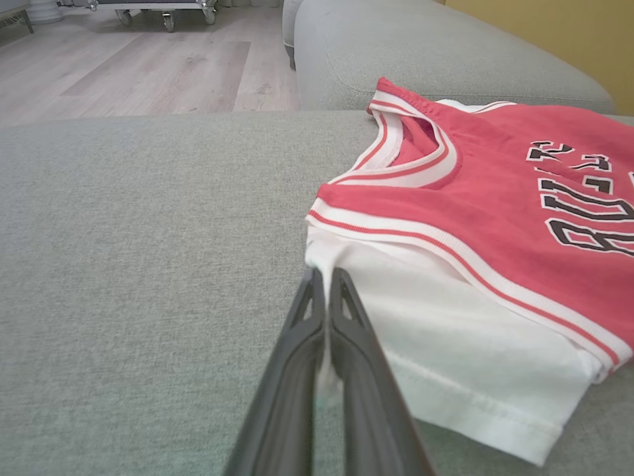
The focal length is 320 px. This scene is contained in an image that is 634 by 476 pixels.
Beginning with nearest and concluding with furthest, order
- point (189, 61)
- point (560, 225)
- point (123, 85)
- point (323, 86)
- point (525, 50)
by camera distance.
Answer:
point (560, 225)
point (323, 86)
point (525, 50)
point (123, 85)
point (189, 61)

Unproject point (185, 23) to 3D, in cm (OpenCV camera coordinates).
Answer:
(-93.2, -152.8, 234.5)

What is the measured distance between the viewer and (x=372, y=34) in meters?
0.699

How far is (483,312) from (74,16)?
348.0 cm

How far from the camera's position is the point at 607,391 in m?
0.131

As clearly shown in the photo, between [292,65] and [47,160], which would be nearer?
[47,160]

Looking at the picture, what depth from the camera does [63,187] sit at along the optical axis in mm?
234

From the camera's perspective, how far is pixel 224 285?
16.4cm

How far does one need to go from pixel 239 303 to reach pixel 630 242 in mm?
225

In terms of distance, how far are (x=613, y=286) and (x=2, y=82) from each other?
215.0cm

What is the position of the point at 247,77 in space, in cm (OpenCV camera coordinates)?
(-32.7, -75.7, 155.6)

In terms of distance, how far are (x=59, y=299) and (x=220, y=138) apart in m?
0.184

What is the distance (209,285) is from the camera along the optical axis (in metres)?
0.164

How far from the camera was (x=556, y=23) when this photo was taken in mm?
774

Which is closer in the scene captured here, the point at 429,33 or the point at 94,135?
the point at 94,135

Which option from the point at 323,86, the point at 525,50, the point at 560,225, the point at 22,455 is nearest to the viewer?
the point at 22,455

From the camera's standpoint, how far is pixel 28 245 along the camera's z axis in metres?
0.187

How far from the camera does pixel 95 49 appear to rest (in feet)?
5.998

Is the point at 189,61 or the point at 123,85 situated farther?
the point at 189,61

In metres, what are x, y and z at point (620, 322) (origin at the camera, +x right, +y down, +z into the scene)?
(0.142, 0.039, 0.140)

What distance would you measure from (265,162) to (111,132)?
173mm

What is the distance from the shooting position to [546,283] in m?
0.155

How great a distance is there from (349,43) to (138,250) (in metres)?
0.662
